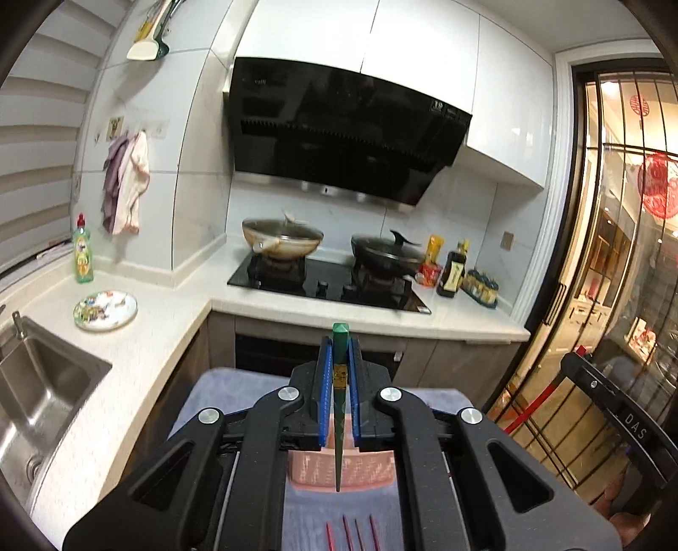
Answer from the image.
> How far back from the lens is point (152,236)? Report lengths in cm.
About 64.6 cm from the camera.
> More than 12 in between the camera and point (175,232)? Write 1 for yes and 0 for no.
1
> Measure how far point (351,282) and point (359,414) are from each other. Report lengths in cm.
The distance is about 103.1 cm.
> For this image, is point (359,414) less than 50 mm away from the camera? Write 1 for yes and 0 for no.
0
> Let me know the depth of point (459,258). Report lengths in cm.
112.6 cm or so.
